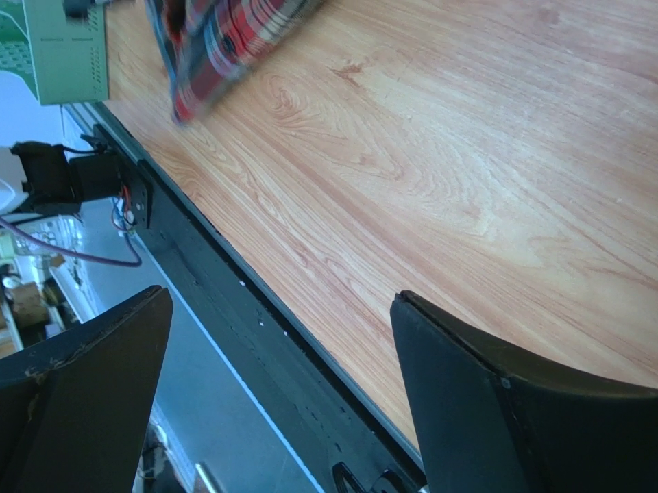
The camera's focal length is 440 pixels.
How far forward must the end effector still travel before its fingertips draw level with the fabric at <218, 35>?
0.234 m

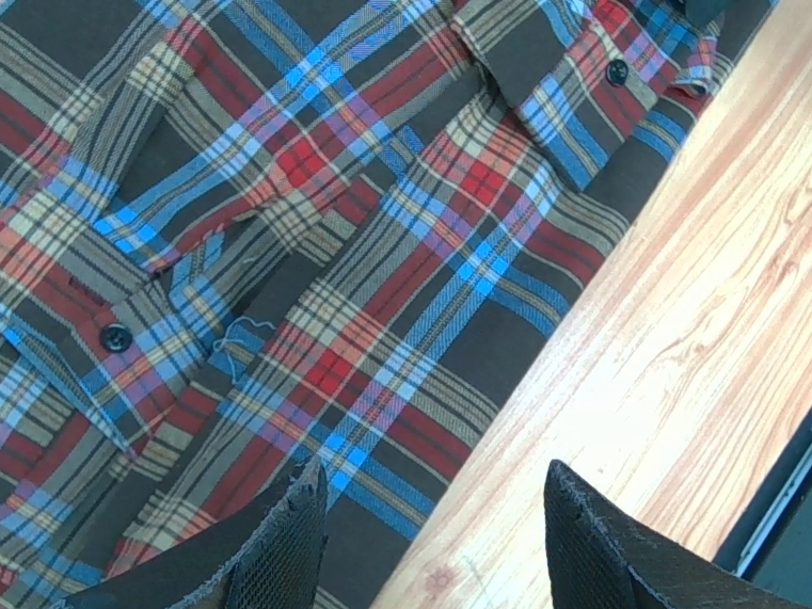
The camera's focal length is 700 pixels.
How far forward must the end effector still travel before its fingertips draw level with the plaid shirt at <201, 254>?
0.175 m

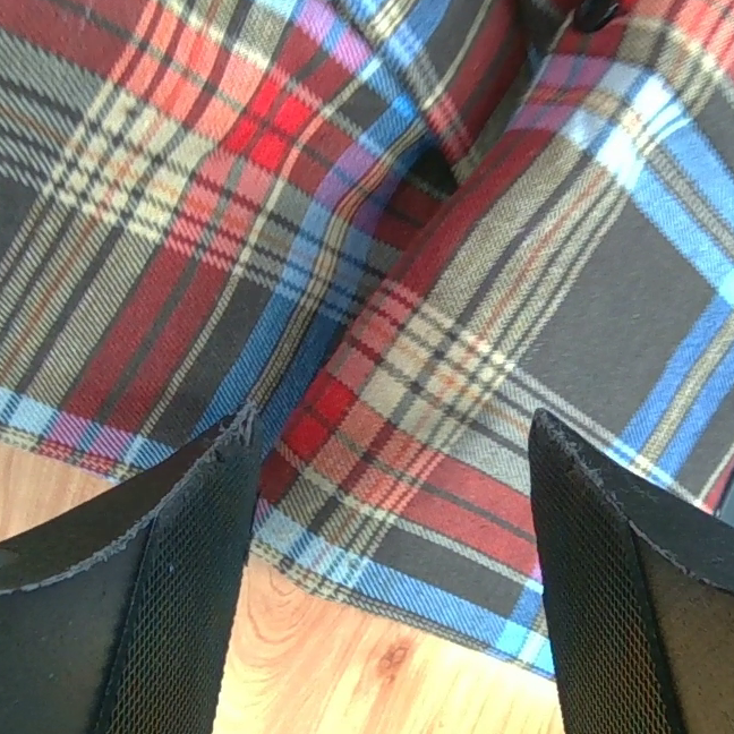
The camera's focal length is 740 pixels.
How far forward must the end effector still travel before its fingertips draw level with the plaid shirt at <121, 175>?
0.032 m

